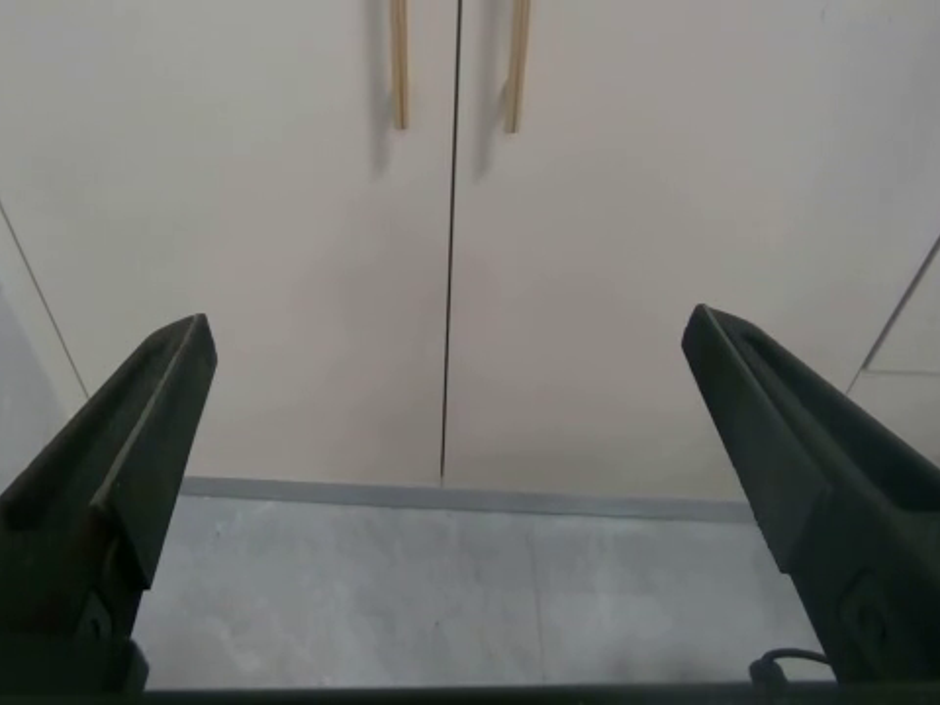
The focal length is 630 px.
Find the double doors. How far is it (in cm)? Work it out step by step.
Position in the image: (604, 234)
Edge pixels: (20, 248), (929, 248)
Span in pixels = 929 − 20 = 909 px
Real span ≈ 79.9 cm
Depth = focal length × real span ÷ span in pixels = 630 × 79.9 ÷ 909 = 55.4 cm
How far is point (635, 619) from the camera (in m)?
0.74
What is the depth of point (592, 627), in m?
0.74
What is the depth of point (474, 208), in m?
0.53
